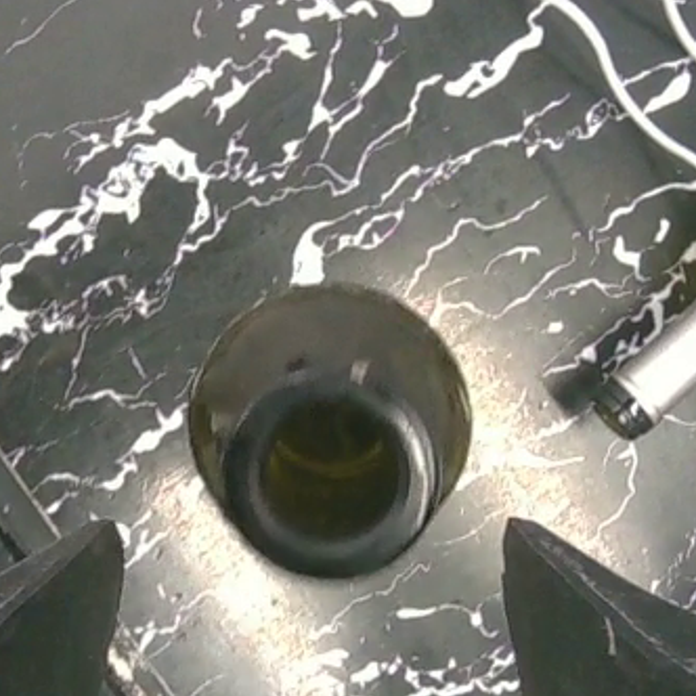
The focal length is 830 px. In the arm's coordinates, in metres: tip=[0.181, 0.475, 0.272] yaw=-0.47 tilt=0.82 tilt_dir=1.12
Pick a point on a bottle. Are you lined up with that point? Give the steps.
Bottle: at (328, 418)
Where the gripper would land if lowered vertically: (309, 541)
Error right in the image ≈ 0.003 m
Error up in the image ≈ 0.024 m
Image right, in the arm's axes = (cos(yaw), sin(yaw)) = (cos(-0.47), sin(-0.47)) = (0.892, -0.453)
Image up, in the arm's axes = (-sin(yaw), cos(yaw)) = (0.453, 0.892)
Move = error right × image right + error up × image up = 0.003 × (0.892, -0.453) + 0.024 × (0.453, 0.892) = (0.014, 0.020) m
New position = tip + move = (0.181, 0.475) + (0.014, 0.020) = (0.195, 0.495) m
Length of the move = √(0.014² + 0.020²) = 0.024 m
Lined up (within 0.02 m)? 0.024 ≥ 0.02, so no
